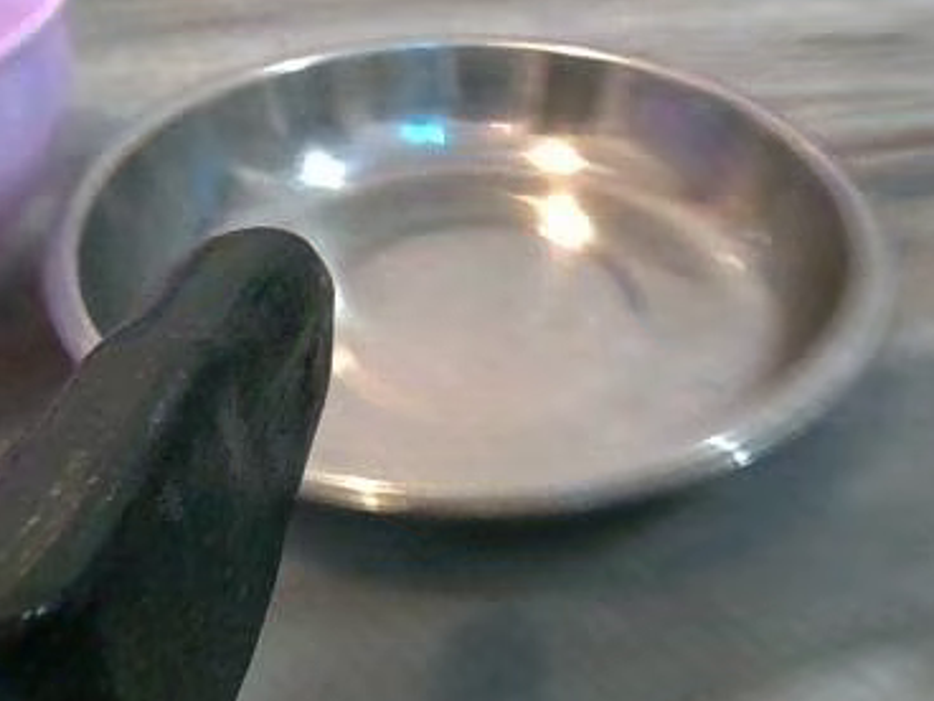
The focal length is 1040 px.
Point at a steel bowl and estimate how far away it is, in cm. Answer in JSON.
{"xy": [607, 280], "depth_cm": 22.8}
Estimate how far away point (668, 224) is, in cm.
23.7
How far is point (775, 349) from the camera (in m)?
0.198
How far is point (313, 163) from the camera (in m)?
0.237
